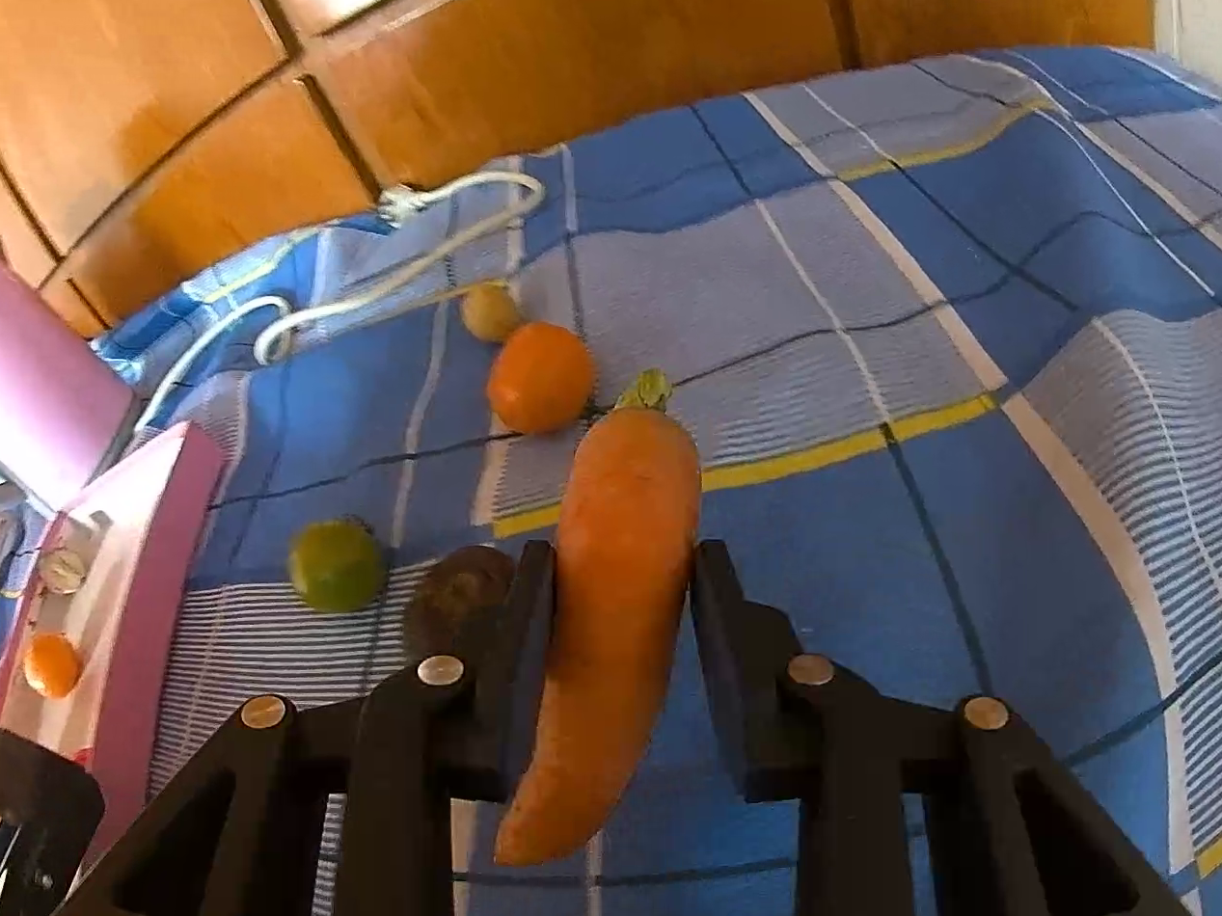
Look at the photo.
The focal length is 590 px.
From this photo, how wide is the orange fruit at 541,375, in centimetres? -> 3.6 centimeters
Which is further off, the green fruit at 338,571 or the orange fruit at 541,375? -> The orange fruit
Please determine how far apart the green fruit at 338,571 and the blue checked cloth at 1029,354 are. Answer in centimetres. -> 23.5 centimeters
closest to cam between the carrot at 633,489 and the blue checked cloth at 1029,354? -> The carrot
